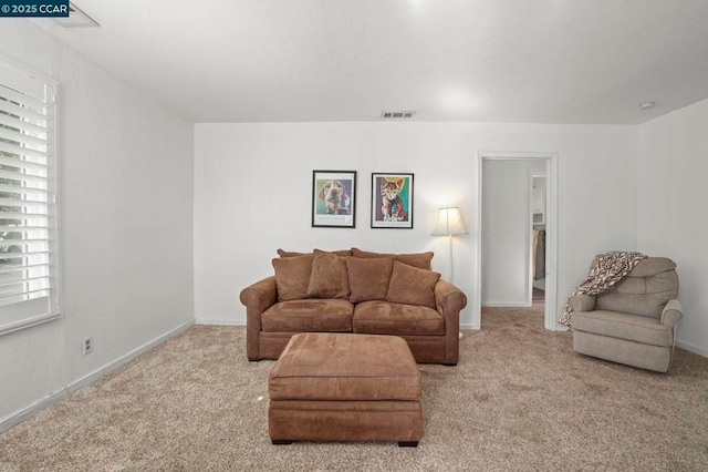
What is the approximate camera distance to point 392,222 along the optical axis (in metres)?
3.80

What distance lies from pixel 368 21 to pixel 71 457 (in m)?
2.90

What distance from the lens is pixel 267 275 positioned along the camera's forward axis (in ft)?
12.8

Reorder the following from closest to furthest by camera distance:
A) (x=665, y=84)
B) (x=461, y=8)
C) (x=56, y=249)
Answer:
(x=461, y=8) → (x=56, y=249) → (x=665, y=84)

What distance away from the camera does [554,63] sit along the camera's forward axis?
7.83 feet

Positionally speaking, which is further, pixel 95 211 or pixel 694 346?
pixel 694 346

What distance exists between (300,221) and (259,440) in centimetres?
249

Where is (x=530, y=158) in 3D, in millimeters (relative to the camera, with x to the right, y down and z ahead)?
(2114, -921, 3764)

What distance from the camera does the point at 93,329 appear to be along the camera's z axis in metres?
2.43

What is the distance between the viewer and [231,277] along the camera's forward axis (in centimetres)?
388

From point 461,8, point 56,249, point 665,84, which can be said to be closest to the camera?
point 461,8

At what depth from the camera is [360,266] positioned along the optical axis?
10.7 feet

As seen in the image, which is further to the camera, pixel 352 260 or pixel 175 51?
pixel 352 260

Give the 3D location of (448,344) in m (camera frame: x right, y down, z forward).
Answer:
(0.82, 0.94, 2.73)

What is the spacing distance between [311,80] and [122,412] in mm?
2791

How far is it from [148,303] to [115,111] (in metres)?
1.75

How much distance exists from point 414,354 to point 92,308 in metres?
2.61

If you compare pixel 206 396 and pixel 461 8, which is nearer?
pixel 461 8

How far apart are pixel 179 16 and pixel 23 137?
1.20 metres

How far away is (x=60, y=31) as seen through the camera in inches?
81.7

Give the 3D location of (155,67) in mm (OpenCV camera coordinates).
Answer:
(-1583, -1345, 2504)

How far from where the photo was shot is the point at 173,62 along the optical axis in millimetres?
2434

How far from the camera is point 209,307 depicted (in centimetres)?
388
